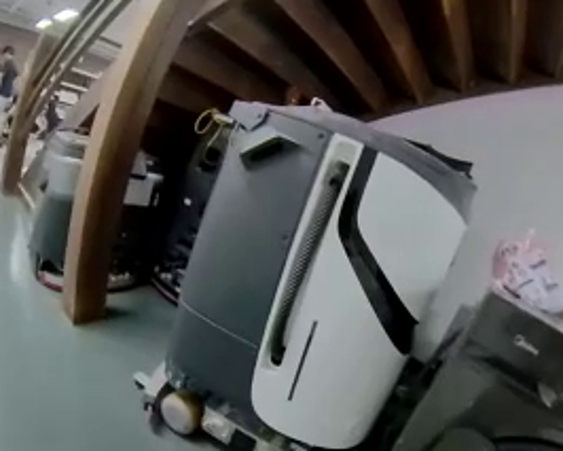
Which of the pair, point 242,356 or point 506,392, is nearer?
point 506,392

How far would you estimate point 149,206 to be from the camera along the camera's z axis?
5.836 ft

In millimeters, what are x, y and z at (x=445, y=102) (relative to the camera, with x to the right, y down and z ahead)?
(941, -805, 1805)

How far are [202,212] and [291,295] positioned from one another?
3.628 ft

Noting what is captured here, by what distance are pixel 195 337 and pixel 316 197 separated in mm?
521

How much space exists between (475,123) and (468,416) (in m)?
1.807

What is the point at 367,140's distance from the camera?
2.373 feet

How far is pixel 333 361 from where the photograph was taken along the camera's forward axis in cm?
71.9

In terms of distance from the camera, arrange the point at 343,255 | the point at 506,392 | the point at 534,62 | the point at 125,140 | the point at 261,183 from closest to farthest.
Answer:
the point at 506,392
the point at 343,255
the point at 261,183
the point at 125,140
the point at 534,62

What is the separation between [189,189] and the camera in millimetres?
1808

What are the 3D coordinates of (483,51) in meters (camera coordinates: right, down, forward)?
(0.972, -0.992, 1.447)

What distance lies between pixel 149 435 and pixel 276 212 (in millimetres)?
812

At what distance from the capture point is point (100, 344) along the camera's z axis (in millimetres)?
1275

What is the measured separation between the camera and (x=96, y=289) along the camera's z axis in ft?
4.520

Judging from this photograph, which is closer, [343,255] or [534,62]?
[343,255]

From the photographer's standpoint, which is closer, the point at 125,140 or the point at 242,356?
the point at 242,356

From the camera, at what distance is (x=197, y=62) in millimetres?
1550

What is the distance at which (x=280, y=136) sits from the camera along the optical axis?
77.8 centimetres

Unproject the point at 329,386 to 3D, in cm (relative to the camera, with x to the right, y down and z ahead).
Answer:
(10.3, 39.7, 72.4)

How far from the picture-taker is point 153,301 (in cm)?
173.5

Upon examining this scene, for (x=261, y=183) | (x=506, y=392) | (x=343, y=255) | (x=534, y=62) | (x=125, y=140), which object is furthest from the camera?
(x=534, y=62)

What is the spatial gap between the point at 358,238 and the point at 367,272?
0.262 feet

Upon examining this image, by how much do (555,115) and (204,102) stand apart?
1.983 metres
